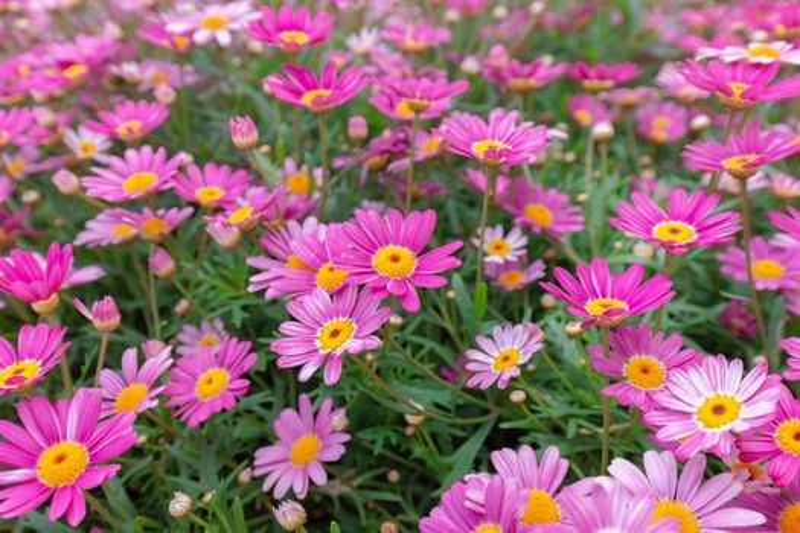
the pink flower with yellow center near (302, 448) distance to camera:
401 mm
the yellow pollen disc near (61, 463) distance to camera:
355 mm
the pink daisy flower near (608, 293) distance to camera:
373 mm
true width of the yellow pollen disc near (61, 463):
17 mm
